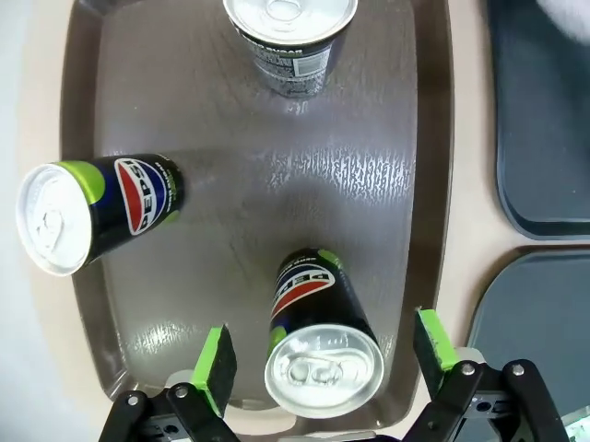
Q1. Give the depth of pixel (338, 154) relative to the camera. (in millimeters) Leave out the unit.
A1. 228

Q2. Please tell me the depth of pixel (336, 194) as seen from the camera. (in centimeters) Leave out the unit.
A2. 23.6

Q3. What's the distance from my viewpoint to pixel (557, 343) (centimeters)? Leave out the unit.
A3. 28.0

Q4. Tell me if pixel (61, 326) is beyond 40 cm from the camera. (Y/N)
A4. N

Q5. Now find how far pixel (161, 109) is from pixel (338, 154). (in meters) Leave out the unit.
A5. 0.134

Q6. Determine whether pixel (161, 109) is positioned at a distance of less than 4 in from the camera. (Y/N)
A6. N

